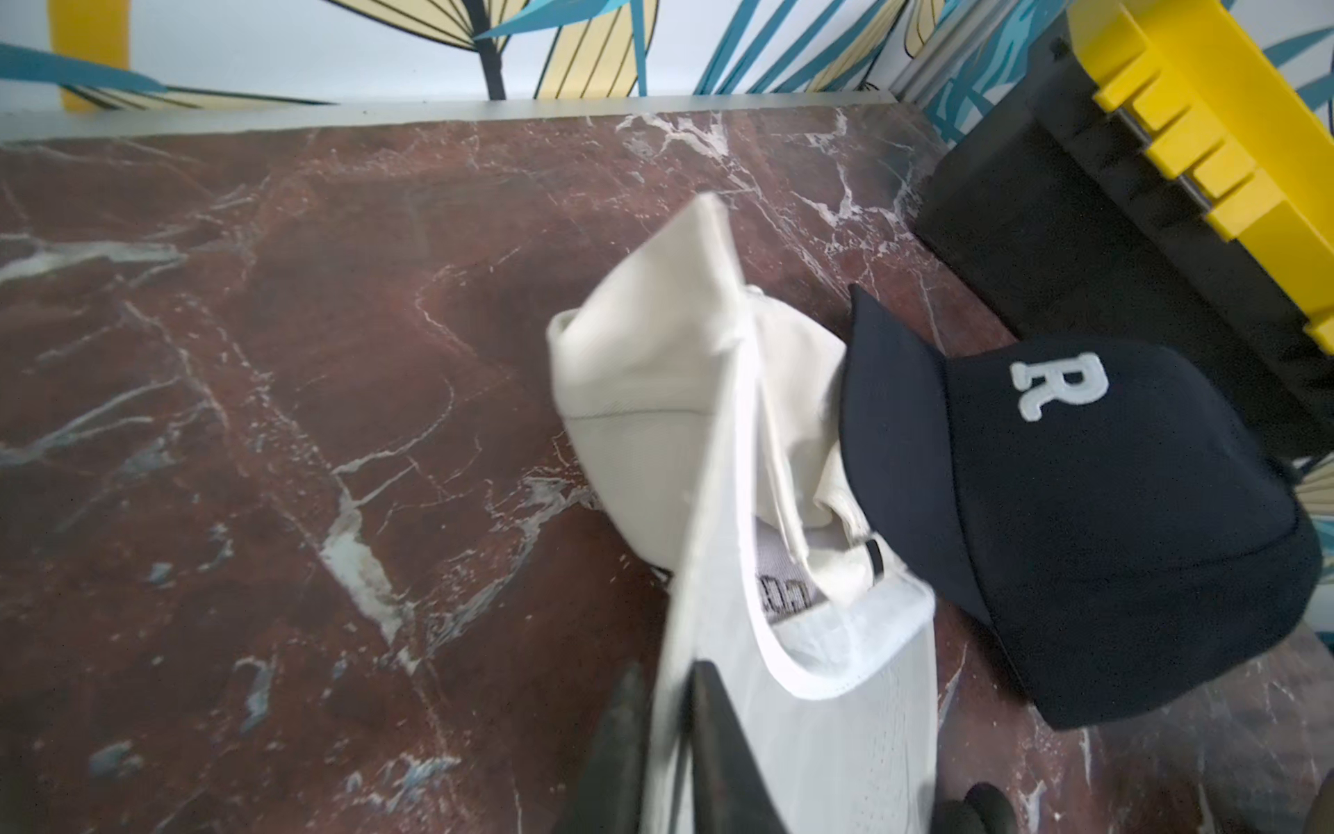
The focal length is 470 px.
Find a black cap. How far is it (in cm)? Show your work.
Pixel: (1063, 476)
Edge pixels: (932, 585), (1185, 358)
Span in the image = √((1185 − 932)² + (585 − 358)²) = 340 px
Physical span ≈ 14.9 cm
Depth = focal length × physical span ÷ span in the image = 470 × 14.9 ÷ 340 = 20.6 cm
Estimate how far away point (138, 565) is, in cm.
11.9
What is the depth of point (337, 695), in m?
0.126
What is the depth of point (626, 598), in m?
0.171
